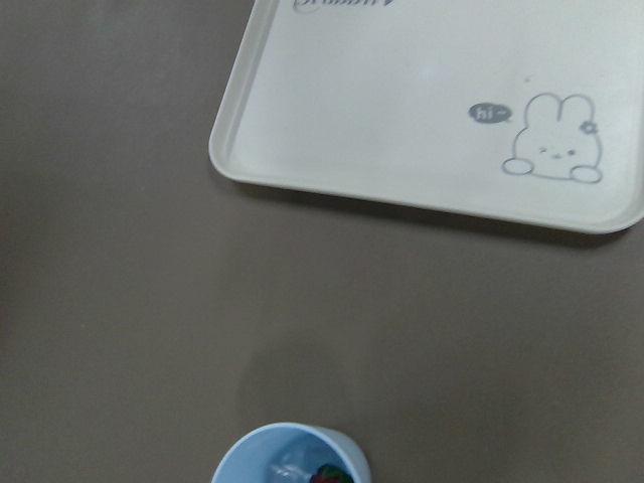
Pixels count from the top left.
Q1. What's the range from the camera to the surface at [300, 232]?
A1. 337 mm

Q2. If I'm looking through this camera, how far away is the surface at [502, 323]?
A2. 288 mm

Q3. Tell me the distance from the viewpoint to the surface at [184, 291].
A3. 346 mm

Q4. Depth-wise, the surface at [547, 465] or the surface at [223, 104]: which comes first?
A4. The surface at [547, 465]

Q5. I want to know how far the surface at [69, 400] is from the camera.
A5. 343 mm

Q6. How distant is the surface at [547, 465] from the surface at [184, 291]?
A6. 260 mm

